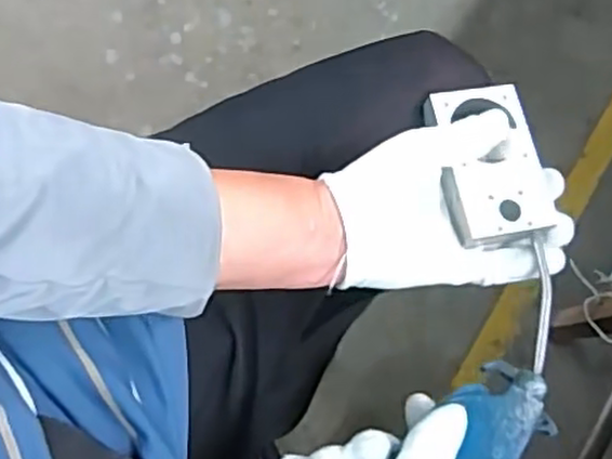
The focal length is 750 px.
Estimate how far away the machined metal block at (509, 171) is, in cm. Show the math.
Edge pixels: (461, 89), (510, 243)
True size ~ 10.3 cm
Size in pixels = sqrt((510 - 461)**2 + (243 - 89)**2) = 162 px
Distance = focal length * true size / size in pixels = 750 * 10.3 / 162 = 47.7 cm
